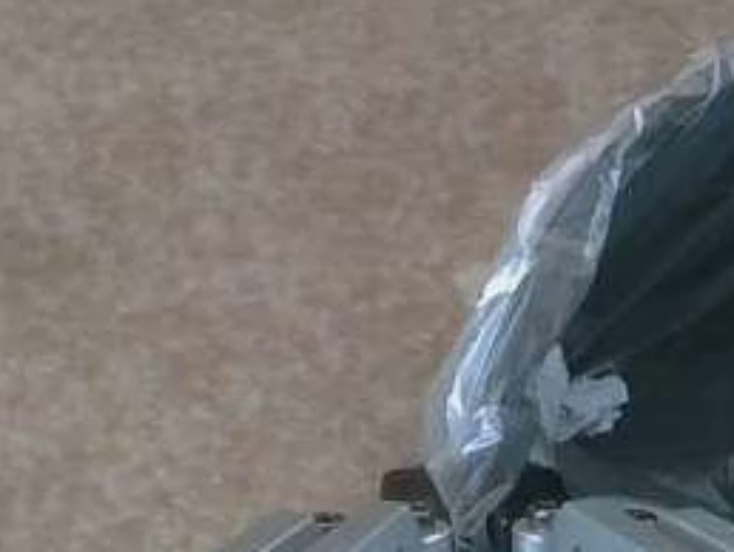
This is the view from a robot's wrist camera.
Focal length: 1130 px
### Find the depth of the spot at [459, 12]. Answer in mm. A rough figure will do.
586 millimetres

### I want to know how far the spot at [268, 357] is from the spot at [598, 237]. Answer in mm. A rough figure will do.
323 millimetres

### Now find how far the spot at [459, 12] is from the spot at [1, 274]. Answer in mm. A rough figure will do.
266 millimetres

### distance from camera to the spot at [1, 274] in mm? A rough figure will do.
493 millimetres

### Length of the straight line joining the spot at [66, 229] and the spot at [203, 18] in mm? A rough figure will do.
131 millimetres

